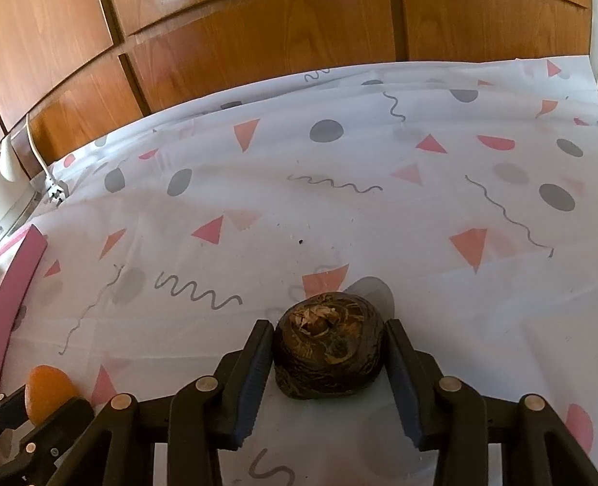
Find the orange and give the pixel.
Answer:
[47,392]

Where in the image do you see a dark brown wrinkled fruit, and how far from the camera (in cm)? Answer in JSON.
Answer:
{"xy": [329, 355], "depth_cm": 9.7}

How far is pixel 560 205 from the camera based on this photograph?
13.8cm

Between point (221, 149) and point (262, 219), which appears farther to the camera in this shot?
point (221, 149)

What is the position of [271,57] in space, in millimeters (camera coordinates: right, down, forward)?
(-41, -240, 332)

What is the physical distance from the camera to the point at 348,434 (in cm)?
9.1

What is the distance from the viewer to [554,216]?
0.439 ft

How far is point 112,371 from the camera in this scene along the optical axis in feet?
0.422

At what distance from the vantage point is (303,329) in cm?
10.4

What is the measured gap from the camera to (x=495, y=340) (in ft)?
0.324

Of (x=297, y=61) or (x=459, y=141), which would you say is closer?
(x=459, y=141)

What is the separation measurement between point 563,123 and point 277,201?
30.5cm

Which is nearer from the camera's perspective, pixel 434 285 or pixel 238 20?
pixel 434 285

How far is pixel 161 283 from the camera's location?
170 mm

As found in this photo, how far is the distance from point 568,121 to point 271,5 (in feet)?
1.223

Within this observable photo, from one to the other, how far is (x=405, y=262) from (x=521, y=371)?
0.077 metres

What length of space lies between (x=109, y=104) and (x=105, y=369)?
41.3cm

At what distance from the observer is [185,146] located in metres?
0.255

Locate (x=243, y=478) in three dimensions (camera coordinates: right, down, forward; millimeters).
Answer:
(-24, 88, 85)
